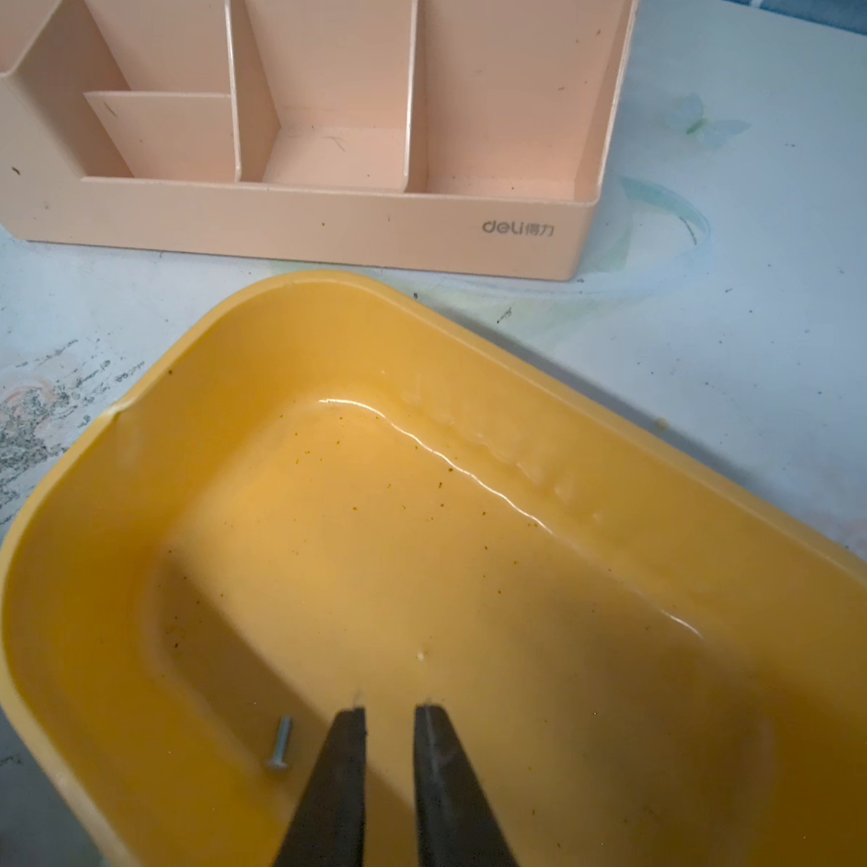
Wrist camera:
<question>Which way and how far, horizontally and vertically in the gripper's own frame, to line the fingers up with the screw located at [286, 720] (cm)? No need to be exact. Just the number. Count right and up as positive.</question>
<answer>-3, -8</answer>
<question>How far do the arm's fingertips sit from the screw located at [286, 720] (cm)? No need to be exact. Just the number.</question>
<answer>10</answer>
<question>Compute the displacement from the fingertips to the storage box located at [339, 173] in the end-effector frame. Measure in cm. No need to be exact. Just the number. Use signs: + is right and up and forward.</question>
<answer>-2, 9, 22</answer>
